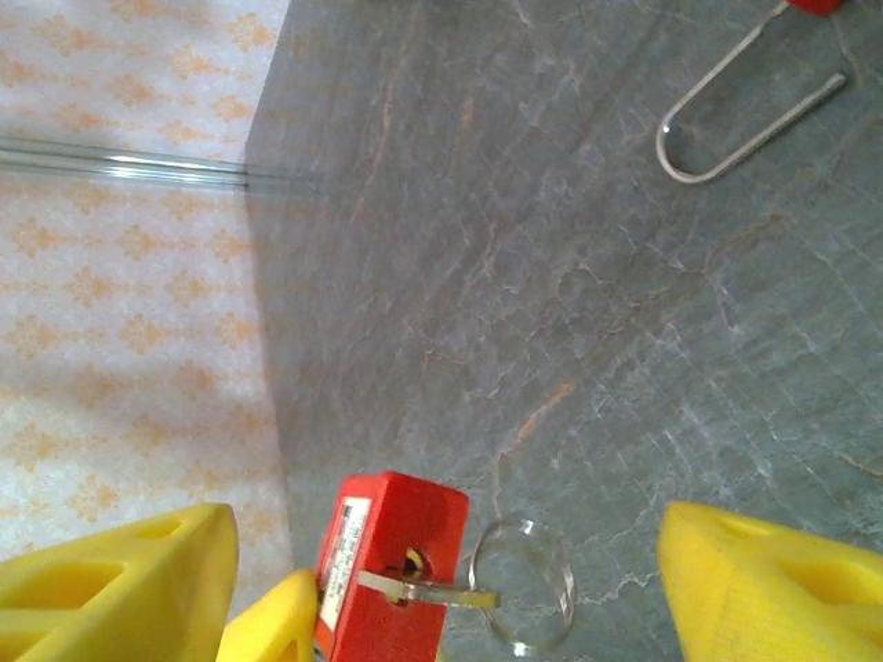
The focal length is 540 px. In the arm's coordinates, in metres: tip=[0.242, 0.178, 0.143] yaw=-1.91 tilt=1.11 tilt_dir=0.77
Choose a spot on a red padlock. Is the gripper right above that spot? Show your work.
Red padlock: pixel (393, 517)
Spot straight below the gripper: (834, 438)
Error right in the picture ≈ -0.018 m
Error up in the picture ≈ -0.004 m
Picture right, in the arm's axes = (cos(yaw), sin(yaw)) = (cos(-1.91), sin(-1.91)) = (-0.333, -0.943)
Picture up, in the arm's axes = (-sin(yaw), cos(yaw)) = (0.943, -0.333)
Move = error right × picture right + error up × picture up = -0.018 × (-0.333, -0.943) + (-0.004) × (0.943, -0.333) = (0.002, 0.018) m
Goal = tip + move = (0.242, 0.178) + (0.002, 0.018) = (0.244, 0.196) m
Length of the move = √(0.002² + 0.018²) = 0.018 m
Lined up (within 0.02 m)? 0.018 < 0.02, so yes
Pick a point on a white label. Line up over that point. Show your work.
White label: pixel (353, 517)
Spot straight below the gripper: (834, 438)
Error right in the picture ≈ -0.034 m
Error up in the picture ≈ -0.009 m
Picture right, in the arm's axes = (cos(yaw), sin(yaw)) = (cos(-1.91), sin(-1.91)) = (-0.333, -0.943)
Picture up, in the arm's axes = (-sin(yaw), cos(yaw)) = (0.943, -0.333)
Move = error right × picture right + error up × picture up = -0.034 × (-0.333, -0.943) + (-0.009) × (0.943, -0.333) = (0.003, 0.035) m
Goal = tip + move = (0.242, 0.178) + (0.003, 0.035) = (0.245, 0.213) m
Length of the move = √(0.003² + 0.035²) = 0.035 m
Already lined up (within 0.02 m)? 0.035 ≥ 0.02, so no
